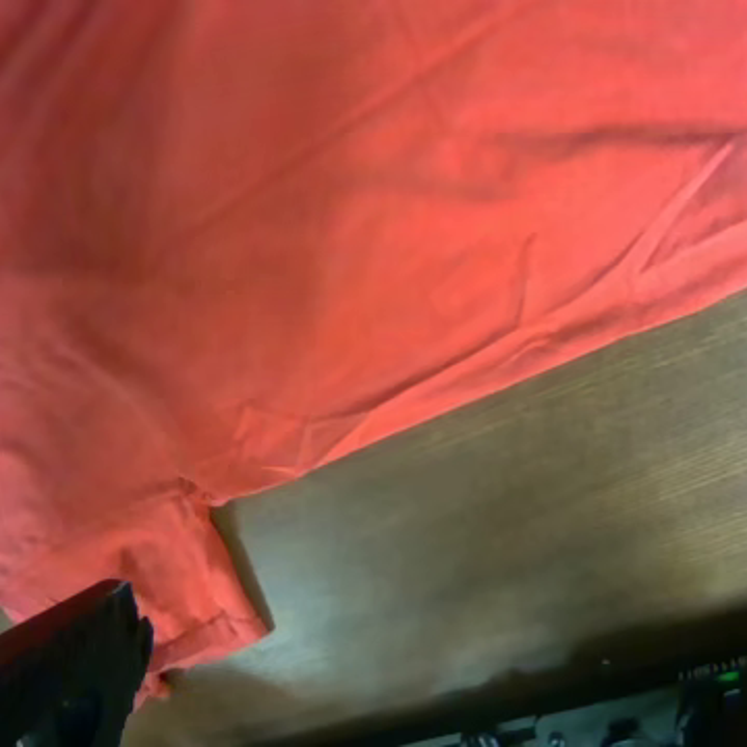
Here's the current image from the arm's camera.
the red fabric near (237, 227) lateral offset from jaws: Left: 12 centimetres
gripper advance to level with the red fabric: 28 centimetres
